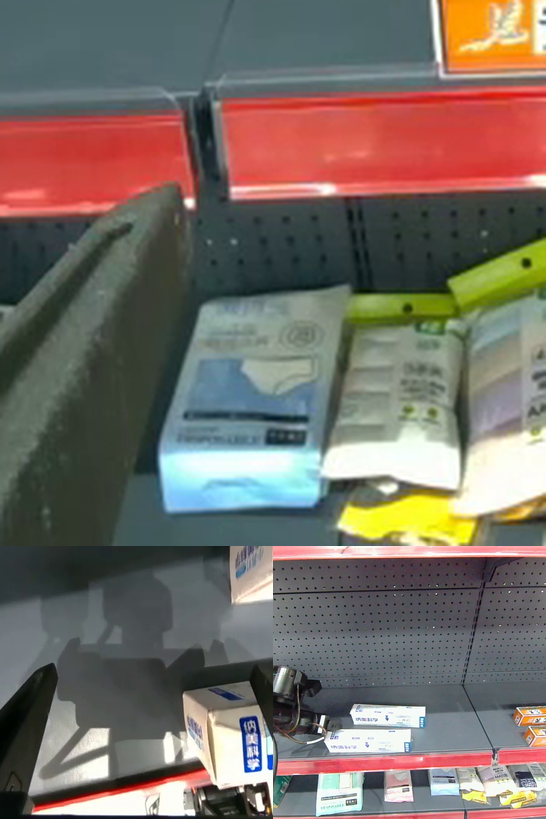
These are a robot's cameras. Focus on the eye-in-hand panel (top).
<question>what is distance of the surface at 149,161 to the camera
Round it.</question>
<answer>40 cm from the camera.</answer>
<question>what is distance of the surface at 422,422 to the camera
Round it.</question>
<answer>73 cm from the camera.</answer>
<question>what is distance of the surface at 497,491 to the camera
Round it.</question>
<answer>67 cm from the camera.</answer>
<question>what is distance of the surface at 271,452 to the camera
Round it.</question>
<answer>73 cm from the camera.</answer>
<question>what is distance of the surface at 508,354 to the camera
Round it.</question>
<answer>73 cm from the camera.</answer>
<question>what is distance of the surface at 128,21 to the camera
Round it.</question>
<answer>45 cm from the camera.</answer>
